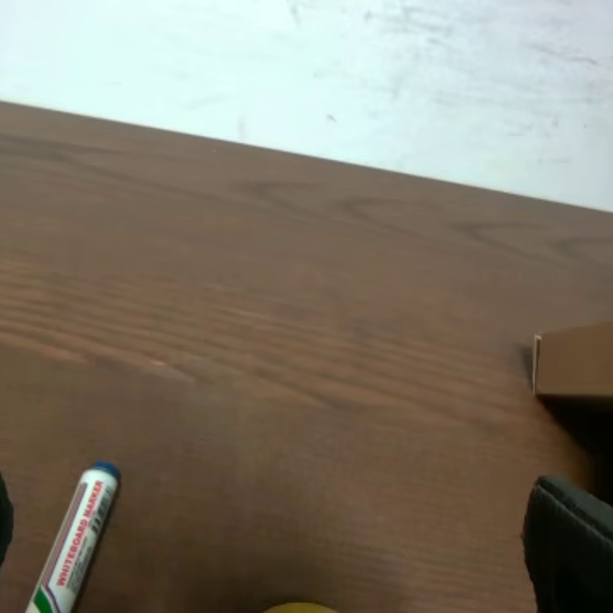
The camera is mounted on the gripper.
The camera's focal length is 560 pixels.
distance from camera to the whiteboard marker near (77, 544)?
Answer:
21.7 centimetres
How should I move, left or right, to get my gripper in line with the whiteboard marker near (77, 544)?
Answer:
Left
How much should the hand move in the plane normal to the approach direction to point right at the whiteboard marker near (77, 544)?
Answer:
Left by 7.3 centimetres, down by 10.7 centimetres
